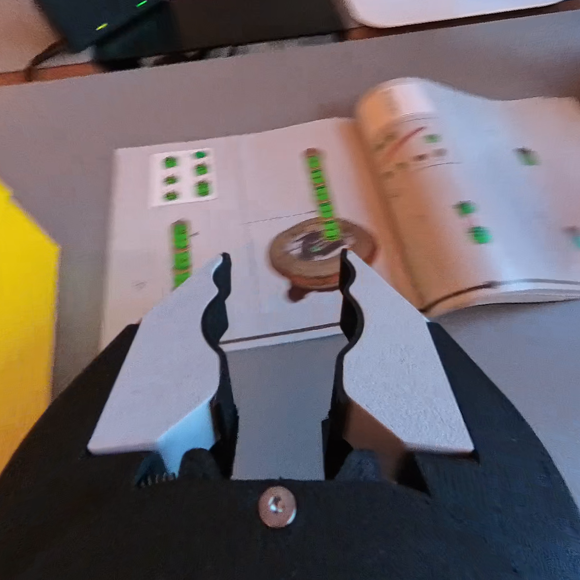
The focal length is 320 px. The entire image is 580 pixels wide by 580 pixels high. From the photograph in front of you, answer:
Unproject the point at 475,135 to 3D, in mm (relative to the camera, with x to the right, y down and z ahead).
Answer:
(147, -121, 251)

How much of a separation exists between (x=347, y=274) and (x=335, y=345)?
0.265 ft

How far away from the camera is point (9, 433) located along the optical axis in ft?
0.472

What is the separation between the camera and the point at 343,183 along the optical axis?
23.7 centimetres

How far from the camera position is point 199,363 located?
3.17 inches

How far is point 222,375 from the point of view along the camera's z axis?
0.077 m

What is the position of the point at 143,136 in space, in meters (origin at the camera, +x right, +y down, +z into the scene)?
(-0.121, -0.126, 0.260)

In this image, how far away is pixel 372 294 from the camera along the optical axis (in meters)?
0.103

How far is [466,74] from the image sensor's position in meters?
0.288

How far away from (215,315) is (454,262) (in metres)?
0.145

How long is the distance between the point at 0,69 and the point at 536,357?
49.5 centimetres

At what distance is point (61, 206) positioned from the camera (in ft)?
0.761

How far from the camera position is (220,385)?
0.075m

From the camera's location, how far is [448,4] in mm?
328

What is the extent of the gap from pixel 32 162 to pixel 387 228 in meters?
0.277

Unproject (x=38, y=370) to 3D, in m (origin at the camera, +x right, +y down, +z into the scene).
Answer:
(-0.134, 0.043, 0.172)

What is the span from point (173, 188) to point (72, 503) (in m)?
0.220

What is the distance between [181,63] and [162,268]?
219 mm
